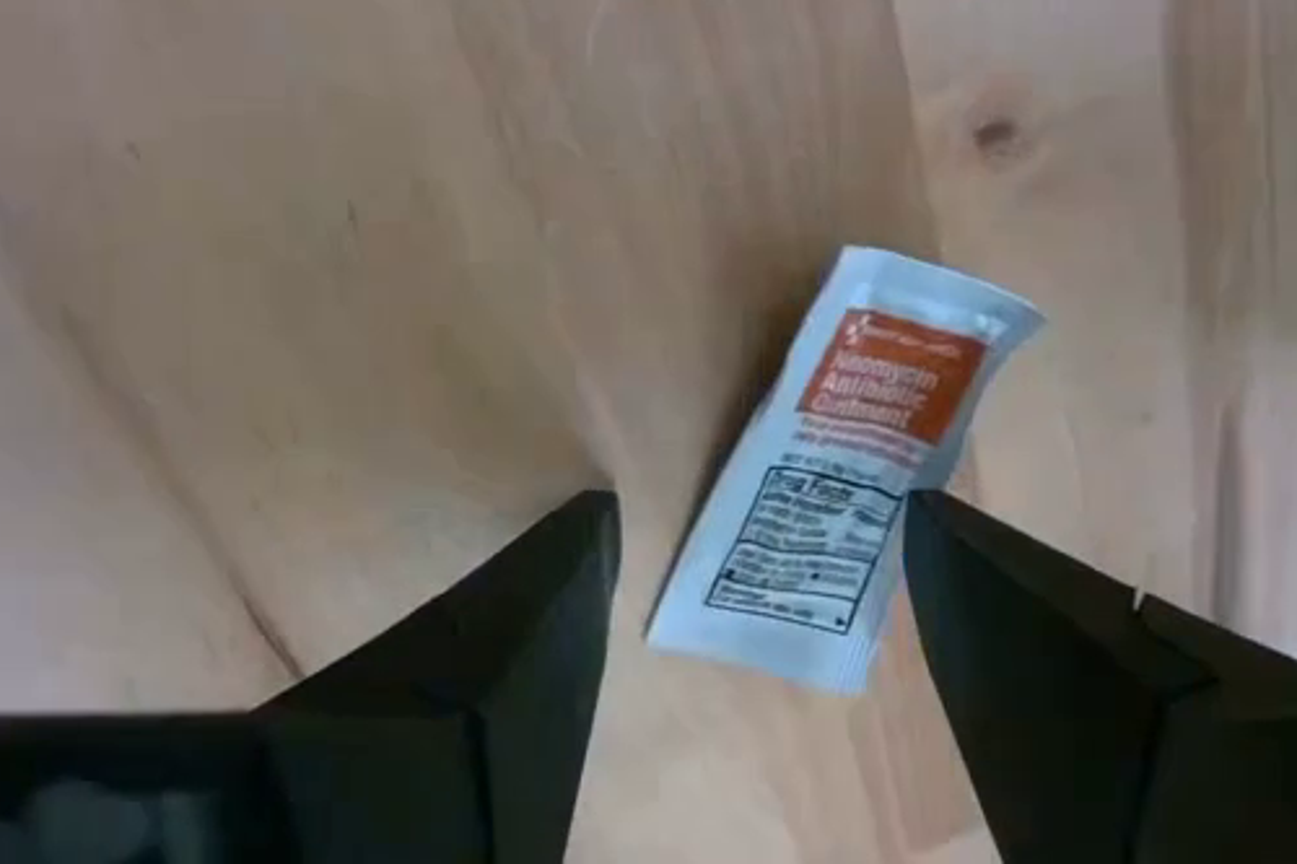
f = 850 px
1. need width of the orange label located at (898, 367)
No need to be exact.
Maybe 13 millimetres.
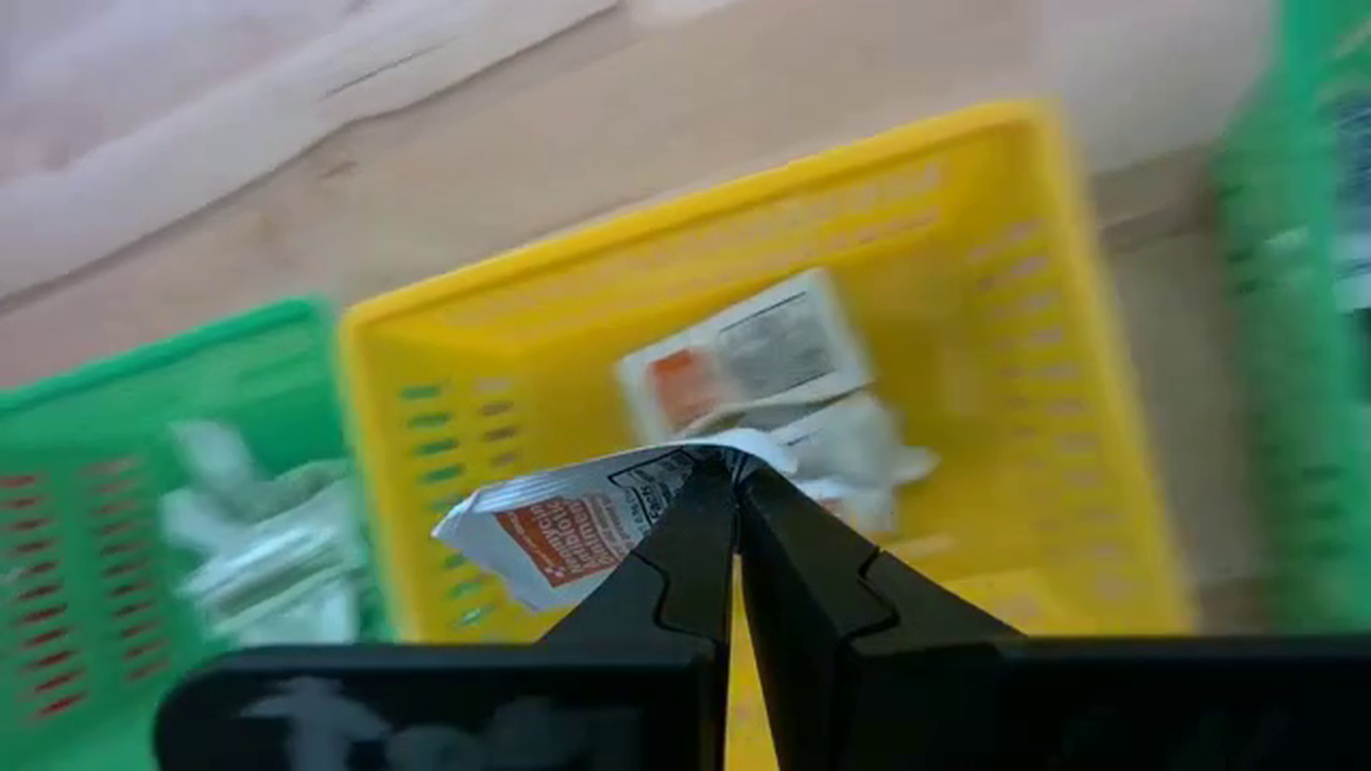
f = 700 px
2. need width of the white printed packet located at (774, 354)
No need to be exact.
Maybe 27 millimetres.
